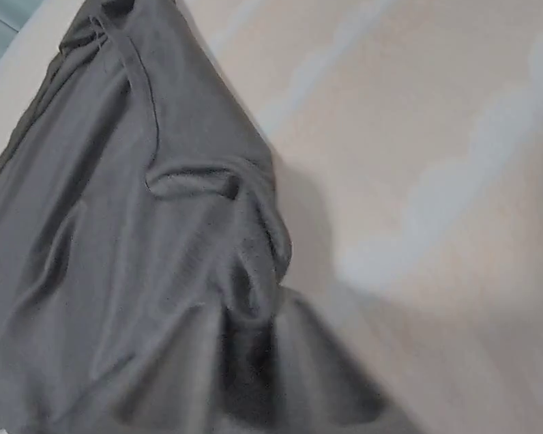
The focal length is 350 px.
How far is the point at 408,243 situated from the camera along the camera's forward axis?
0.325 ft

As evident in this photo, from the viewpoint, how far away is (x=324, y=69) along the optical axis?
13.3 cm

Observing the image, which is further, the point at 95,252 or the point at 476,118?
the point at 95,252

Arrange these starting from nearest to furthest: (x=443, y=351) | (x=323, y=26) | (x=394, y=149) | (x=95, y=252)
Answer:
(x=443, y=351) < (x=394, y=149) < (x=323, y=26) < (x=95, y=252)

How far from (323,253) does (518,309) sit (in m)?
0.056

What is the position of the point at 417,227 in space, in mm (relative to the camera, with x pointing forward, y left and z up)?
(99, -41, -4)

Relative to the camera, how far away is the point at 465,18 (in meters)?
0.101

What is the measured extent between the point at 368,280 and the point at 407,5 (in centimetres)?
10.1

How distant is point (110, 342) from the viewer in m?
0.144

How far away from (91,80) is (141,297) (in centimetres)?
20.4

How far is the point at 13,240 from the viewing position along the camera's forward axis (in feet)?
0.804

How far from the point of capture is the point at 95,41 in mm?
278

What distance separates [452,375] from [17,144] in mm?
415

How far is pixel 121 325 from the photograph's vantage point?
144 mm

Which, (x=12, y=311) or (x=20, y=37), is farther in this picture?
(x=20, y=37)

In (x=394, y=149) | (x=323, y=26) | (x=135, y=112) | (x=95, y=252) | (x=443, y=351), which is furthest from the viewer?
(x=135, y=112)

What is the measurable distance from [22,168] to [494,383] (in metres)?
0.350

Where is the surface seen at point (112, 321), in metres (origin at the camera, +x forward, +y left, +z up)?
(0.148, 0.067, -0.048)

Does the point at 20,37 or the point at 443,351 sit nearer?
the point at 443,351

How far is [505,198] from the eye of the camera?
8.6 cm

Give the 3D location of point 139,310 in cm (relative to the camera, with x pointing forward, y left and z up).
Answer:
(14.0, 5.2, -3.9)

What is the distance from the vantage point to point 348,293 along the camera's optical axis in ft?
0.344

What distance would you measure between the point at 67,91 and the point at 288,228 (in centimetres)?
28.3
